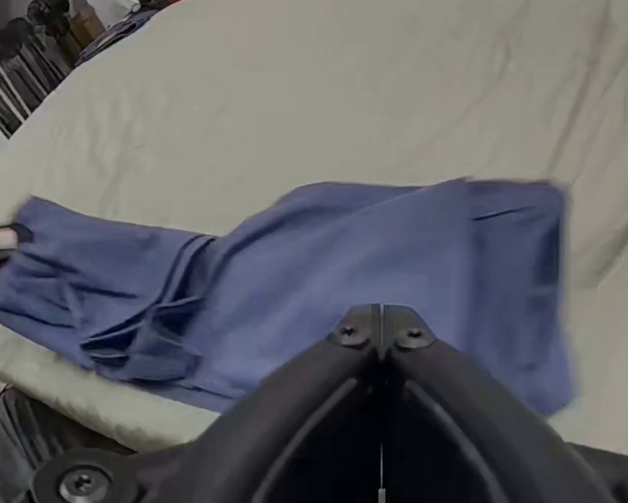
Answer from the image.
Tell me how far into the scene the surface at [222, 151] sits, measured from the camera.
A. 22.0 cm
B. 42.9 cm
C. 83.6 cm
B
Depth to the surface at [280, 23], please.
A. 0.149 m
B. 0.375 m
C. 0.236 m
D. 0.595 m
D
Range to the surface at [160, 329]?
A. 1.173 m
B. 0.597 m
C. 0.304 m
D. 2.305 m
C
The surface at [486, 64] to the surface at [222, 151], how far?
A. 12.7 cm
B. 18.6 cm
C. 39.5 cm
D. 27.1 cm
D
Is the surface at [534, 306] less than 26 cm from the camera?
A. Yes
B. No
A
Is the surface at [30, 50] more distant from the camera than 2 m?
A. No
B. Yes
B
